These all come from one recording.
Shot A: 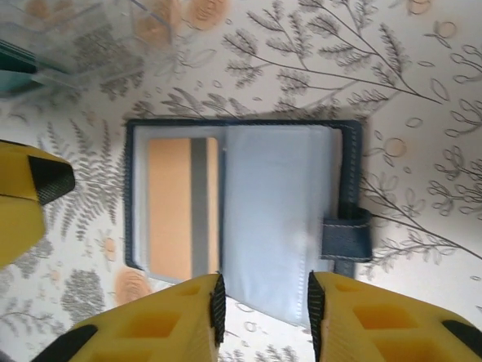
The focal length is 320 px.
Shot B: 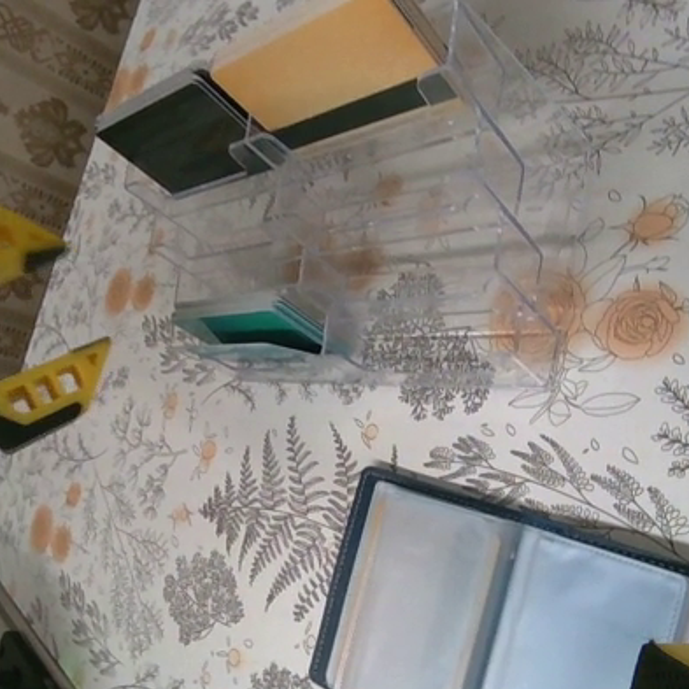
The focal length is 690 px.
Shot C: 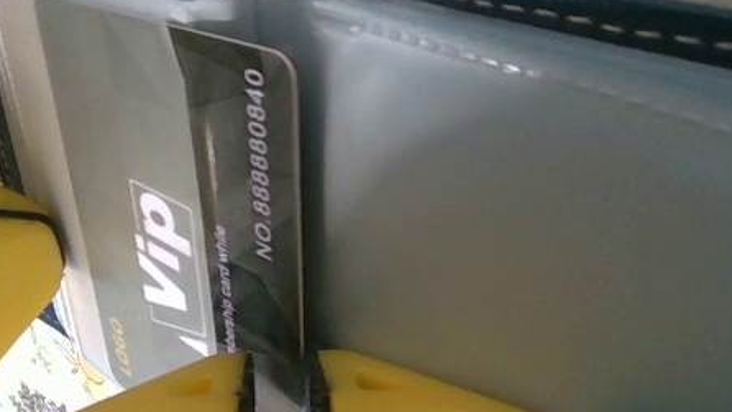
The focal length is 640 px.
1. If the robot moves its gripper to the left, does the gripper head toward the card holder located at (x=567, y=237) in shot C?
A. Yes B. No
B
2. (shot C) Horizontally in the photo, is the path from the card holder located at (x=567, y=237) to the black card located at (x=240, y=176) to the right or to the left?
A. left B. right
A
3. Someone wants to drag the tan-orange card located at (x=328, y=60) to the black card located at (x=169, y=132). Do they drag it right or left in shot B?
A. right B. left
B
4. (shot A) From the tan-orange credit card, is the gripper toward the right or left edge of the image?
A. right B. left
A
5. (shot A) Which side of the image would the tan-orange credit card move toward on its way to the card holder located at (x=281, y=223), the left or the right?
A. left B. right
B
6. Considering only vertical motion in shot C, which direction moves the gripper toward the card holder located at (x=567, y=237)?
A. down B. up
B
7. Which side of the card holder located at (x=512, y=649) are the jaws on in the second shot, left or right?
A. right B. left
B
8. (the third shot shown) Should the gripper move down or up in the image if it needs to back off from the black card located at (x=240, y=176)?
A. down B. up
A
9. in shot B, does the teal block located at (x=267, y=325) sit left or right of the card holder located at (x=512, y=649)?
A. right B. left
B
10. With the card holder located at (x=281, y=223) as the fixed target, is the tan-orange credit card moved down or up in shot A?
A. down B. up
A
